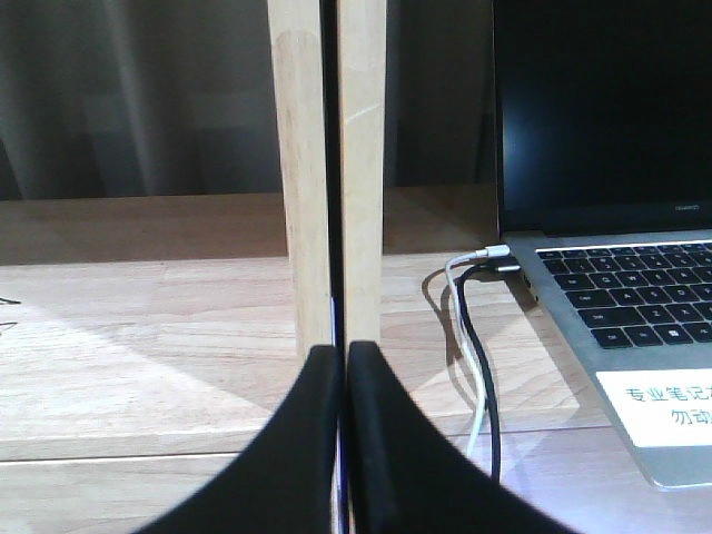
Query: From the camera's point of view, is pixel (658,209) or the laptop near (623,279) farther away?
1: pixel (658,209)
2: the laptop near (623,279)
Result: 1
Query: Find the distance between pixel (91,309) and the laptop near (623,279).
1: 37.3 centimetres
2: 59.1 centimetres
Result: 1
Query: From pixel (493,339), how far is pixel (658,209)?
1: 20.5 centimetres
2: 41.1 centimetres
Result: 1
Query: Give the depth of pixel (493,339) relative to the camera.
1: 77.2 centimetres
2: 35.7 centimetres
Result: 2
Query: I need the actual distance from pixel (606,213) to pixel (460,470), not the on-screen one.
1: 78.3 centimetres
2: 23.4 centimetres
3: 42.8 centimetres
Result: 3
